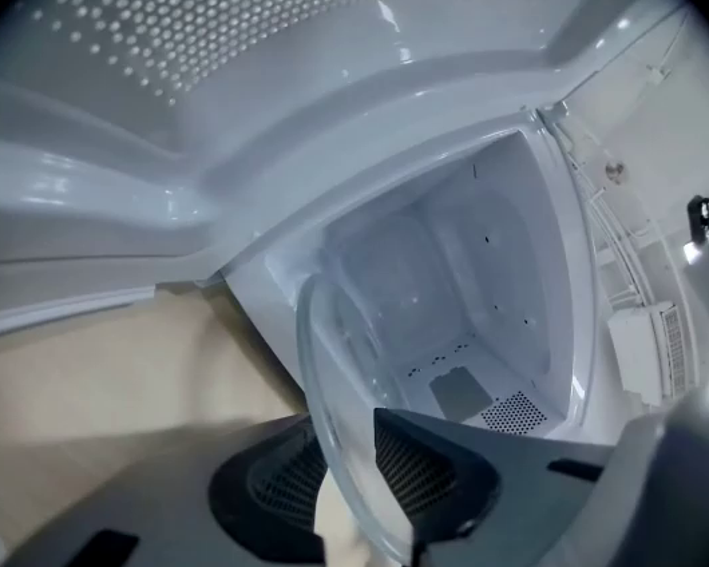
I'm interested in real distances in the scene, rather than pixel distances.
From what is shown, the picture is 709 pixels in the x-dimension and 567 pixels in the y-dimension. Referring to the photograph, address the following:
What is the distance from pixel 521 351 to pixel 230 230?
0.32m

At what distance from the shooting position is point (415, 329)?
1.204 feet

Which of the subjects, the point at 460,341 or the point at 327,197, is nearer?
the point at 327,197

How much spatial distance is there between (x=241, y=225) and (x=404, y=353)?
1.205ft

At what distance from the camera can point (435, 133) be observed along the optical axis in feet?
0.26

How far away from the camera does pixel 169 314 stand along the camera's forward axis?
0.08 metres

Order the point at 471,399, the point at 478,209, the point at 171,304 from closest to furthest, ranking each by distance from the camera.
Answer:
the point at 171,304
the point at 478,209
the point at 471,399

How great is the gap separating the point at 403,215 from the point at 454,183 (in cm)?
14.3

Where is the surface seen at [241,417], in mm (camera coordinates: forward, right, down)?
(87, -62, 72)

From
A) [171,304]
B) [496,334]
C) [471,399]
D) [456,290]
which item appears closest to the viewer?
[171,304]

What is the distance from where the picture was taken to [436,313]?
14.22 inches

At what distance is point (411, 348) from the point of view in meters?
0.37

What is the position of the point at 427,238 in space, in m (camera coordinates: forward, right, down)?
(0.341, 0.126, -0.079)

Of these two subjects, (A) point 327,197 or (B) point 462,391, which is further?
(B) point 462,391

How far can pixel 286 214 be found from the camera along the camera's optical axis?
0.09 m

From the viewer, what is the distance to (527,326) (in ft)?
0.64

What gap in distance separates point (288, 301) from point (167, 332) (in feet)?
0.21

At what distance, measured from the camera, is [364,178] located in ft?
0.31

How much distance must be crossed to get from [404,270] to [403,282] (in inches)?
0.85

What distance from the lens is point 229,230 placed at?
74mm

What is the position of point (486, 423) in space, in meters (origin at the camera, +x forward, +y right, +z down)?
(0.188, 0.165, 0.168)

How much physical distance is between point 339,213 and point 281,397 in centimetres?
12.6

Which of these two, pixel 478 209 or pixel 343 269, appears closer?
pixel 478 209
